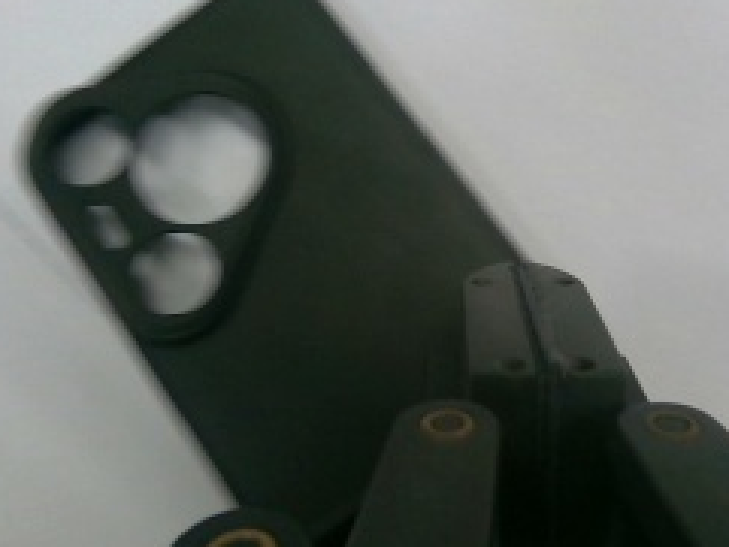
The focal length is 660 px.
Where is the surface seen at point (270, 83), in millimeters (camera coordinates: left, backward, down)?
(20, -150, -42)

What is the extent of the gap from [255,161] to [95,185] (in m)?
0.034

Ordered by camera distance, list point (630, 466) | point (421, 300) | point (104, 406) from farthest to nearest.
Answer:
point (104, 406), point (421, 300), point (630, 466)

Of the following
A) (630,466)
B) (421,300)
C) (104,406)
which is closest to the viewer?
(630,466)

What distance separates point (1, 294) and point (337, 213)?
84 mm

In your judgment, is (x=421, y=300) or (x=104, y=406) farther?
(x=104, y=406)

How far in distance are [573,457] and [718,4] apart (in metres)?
0.123

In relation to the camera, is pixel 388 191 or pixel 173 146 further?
pixel 173 146

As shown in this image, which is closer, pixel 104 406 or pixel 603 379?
pixel 603 379

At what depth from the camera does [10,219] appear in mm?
168

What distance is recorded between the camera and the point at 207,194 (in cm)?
16.0

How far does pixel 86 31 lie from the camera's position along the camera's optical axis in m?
0.173

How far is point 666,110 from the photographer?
0.141m

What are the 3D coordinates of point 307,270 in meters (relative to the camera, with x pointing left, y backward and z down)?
(0.011, -0.141, -0.001)

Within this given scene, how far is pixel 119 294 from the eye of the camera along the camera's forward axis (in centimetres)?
14.8

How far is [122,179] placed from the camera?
15.1cm

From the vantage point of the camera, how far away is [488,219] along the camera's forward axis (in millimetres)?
135

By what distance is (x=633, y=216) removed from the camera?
0.138 m

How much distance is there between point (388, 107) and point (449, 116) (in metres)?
0.016

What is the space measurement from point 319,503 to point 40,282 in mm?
85

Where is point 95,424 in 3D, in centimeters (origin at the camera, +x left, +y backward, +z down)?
(5.9, -15.5, 3.4)

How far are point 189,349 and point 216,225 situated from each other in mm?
27

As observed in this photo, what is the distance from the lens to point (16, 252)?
0.166 meters
